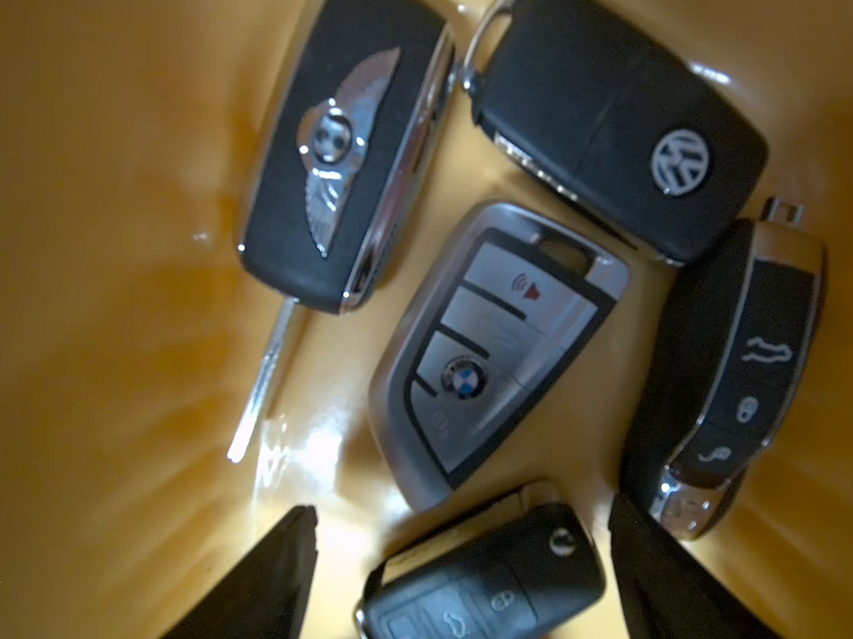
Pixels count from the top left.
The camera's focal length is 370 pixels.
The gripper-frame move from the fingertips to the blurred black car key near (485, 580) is 0.7 centimeters right, 1.0 centimeters down and 0.8 centimeters back.
